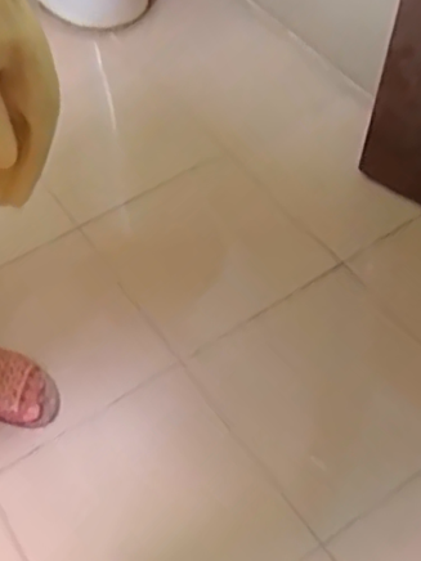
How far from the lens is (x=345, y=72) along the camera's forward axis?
135.6cm

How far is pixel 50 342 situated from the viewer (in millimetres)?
1096

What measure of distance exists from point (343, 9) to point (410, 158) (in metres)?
0.266

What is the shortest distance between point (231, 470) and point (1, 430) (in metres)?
0.309

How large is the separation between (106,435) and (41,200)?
41.0cm

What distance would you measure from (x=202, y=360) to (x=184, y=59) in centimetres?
67.9

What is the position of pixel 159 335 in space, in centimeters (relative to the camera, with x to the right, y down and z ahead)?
(-7.7, 7.9, 106.7)

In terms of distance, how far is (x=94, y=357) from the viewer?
1.075m

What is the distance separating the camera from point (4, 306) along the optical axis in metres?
1.128

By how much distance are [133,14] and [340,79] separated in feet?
1.409

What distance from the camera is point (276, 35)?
1430 millimetres

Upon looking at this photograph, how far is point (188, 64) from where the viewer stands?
1414mm

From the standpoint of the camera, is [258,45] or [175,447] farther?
[258,45]

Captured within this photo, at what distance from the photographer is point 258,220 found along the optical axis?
119.9cm

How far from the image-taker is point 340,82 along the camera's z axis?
4.405 ft

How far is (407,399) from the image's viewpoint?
3.408 feet

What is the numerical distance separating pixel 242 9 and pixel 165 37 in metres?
0.175

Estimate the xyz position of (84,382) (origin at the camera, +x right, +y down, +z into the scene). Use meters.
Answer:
(-0.184, 0.148, 1.055)

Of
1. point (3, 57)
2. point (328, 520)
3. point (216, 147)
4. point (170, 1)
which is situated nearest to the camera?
point (3, 57)

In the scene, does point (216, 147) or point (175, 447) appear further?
point (216, 147)

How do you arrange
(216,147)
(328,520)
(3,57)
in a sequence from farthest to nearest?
(216,147), (328,520), (3,57)

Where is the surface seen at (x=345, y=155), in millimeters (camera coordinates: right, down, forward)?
(223, -209, 1198)
